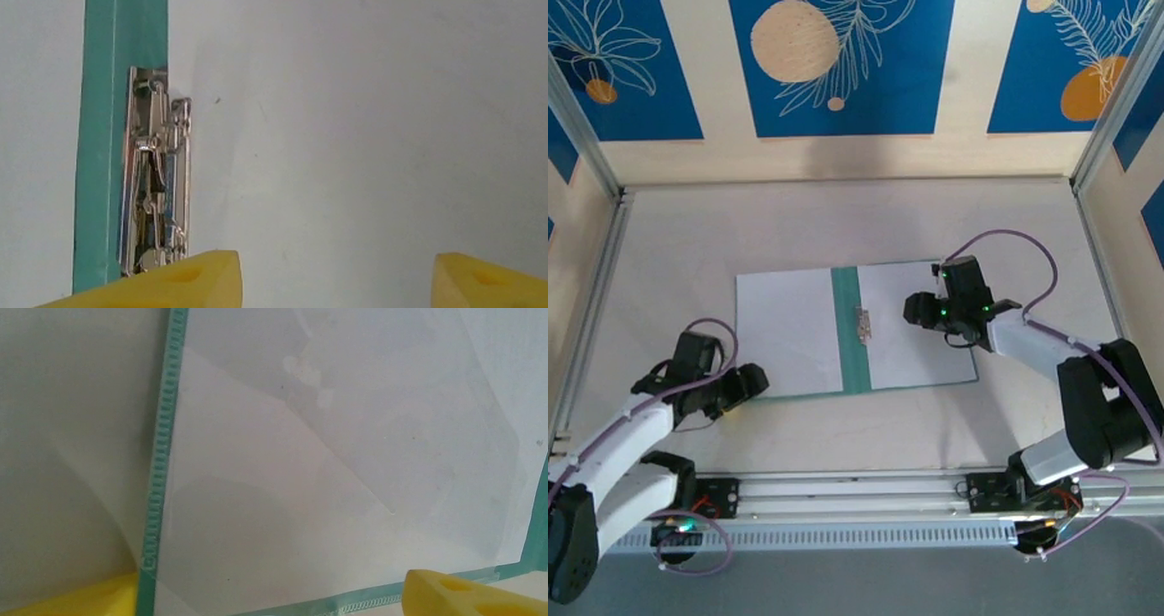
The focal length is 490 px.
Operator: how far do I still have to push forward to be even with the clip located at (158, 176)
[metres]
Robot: Approx. 0.093m.
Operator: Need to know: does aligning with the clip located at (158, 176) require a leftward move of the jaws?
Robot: Yes.
